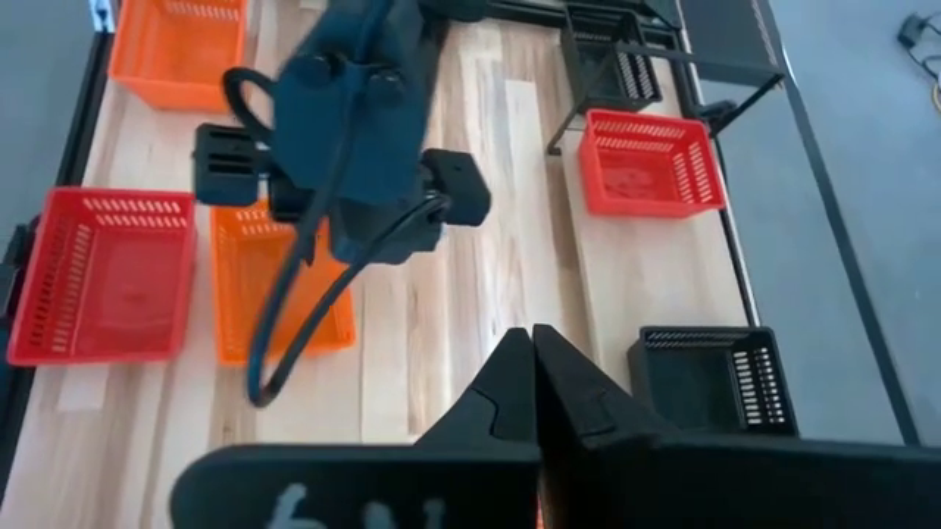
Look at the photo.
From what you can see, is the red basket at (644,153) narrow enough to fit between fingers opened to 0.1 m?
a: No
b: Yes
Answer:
a
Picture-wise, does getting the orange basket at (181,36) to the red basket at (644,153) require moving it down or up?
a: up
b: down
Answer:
b
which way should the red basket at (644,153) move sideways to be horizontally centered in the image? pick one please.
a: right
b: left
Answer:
b
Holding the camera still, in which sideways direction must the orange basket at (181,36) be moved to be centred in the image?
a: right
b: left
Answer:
a
